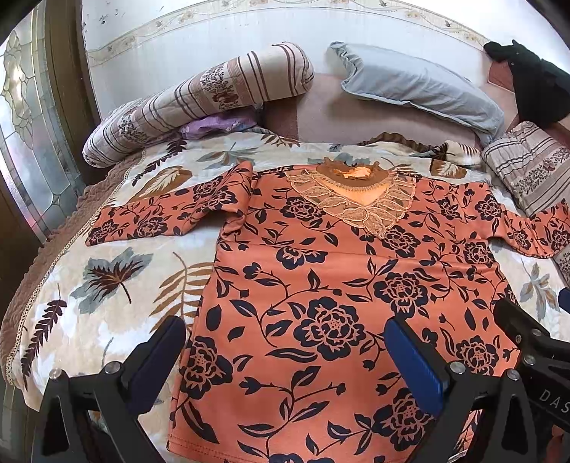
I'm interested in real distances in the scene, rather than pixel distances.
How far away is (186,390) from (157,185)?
0.46m

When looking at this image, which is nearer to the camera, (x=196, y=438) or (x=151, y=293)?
(x=196, y=438)

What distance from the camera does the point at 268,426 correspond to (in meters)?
0.16

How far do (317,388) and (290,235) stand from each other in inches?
8.85

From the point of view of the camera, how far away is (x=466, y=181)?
1.685 feet

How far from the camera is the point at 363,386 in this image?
182 millimetres

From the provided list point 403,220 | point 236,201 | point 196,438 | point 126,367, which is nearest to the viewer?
point 126,367

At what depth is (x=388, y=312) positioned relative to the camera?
0.24 meters

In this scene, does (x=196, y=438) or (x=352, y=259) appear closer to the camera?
(x=196, y=438)

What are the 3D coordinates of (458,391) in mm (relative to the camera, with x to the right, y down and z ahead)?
(57, 50, 46)

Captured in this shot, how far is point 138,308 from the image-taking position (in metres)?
0.26

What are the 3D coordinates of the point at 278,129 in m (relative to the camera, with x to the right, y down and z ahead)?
(-0.018, -0.307, 0.656)

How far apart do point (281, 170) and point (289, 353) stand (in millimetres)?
366

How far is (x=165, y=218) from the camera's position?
1.273ft

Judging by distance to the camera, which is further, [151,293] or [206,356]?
[151,293]

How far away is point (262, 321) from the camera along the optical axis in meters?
0.24

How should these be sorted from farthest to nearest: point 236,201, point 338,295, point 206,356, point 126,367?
point 236,201 > point 338,295 > point 206,356 > point 126,367

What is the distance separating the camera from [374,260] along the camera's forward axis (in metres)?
0.29

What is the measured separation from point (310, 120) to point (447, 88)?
0.43m

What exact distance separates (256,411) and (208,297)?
0.14 metres

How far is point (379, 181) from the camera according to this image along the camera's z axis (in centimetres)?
45.6

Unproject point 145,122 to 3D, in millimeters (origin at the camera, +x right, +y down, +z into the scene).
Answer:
(-377, -306, 506)

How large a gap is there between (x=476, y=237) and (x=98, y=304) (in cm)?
65.1
